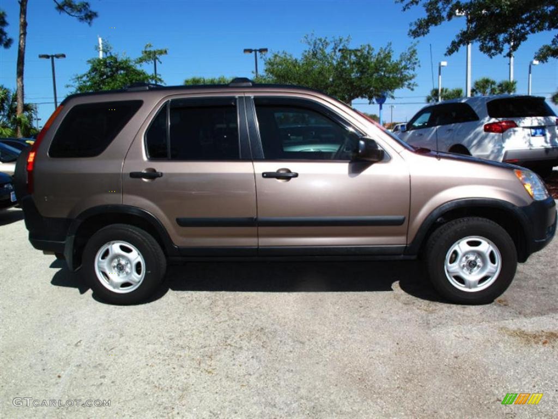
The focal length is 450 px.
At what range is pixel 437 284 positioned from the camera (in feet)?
12.5

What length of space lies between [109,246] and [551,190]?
825cm

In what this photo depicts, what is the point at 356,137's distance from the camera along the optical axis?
3766mm

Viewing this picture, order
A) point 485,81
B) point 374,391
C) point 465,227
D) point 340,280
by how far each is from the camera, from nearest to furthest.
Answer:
point 374,391 → point 465,227 → point 340,280 → point 485,81

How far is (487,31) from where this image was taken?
30.2ft

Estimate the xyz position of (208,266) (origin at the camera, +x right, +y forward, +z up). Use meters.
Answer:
(-0.80, 5.10, -0.65)

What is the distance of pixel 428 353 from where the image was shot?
123 inches

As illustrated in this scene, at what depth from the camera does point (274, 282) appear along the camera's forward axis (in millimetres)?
4543

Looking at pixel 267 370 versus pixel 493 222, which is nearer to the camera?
pixel 267 370

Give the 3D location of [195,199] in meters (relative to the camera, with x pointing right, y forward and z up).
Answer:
(-0.69, 3.72, 0.08)

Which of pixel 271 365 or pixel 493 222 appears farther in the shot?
pixel 493 222

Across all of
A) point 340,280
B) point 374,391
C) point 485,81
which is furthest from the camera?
point 485,81

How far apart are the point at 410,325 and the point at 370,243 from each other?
724 millimetres

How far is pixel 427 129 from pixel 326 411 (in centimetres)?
830

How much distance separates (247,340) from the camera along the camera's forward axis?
3373 millimetres

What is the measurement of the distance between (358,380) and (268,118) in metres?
2.22

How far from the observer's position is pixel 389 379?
283cm

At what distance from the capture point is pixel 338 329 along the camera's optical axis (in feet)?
11.5

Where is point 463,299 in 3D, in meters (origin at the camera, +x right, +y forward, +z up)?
(1.57, 3.81, -0.77)

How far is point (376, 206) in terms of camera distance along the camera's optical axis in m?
3.68

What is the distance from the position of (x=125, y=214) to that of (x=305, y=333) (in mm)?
1847

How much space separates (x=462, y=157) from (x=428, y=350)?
66.1 inches

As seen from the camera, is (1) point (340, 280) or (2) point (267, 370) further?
(1) point (340, 280)
